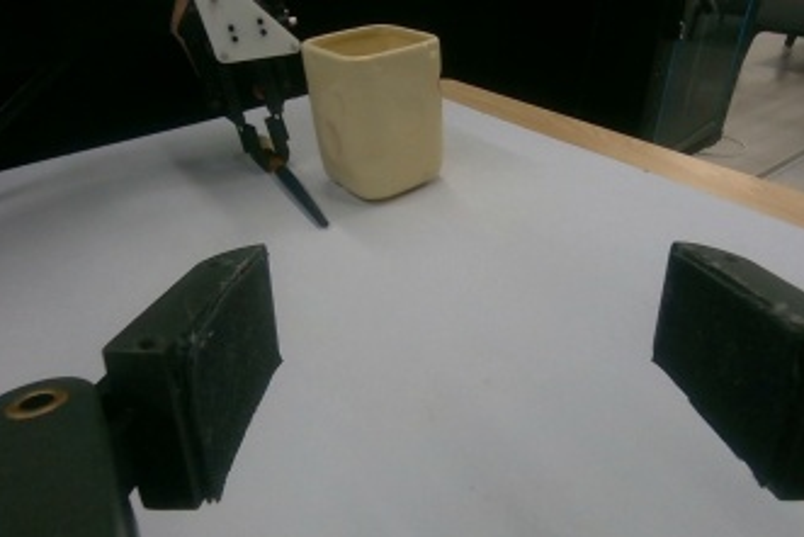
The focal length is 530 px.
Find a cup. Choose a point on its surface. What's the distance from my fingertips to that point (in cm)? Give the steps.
Where the fingertips would meet: pixel (471, 322), depth ≈ 11.2 cm
Cup: pixel (370, 64), depth ≈ 35.0 cm
Forward = object depth - fingertip depth = 35.0 - 11.2 = 23.8 cm
Right of the fingertips ≈ -4.8 cm
Down from the fingertips ≈ -15.7 cm
Straight-line distance = sqrt(forward^2 + right^2 + down^2) = sqrt(23.8^2 + (-4.8)^2 + (-15.7)^2) = 28.9 cm
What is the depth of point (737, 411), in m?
0.087
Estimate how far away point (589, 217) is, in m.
0.388
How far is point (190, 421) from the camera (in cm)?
7.1
